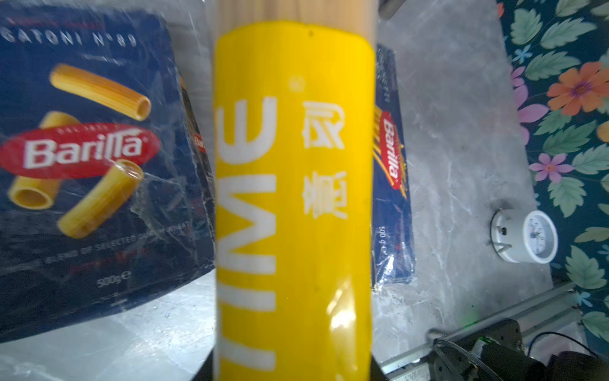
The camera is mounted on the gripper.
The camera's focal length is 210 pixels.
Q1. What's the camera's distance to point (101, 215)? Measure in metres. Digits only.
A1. 0.153

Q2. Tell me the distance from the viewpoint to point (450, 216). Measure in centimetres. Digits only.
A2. 35.0

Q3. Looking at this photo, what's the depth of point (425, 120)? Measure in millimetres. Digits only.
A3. 356

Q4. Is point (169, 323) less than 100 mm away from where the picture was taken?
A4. Nope

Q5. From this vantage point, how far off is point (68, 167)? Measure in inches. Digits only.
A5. 5.8

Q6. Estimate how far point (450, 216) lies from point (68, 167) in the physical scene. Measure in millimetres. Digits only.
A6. 466

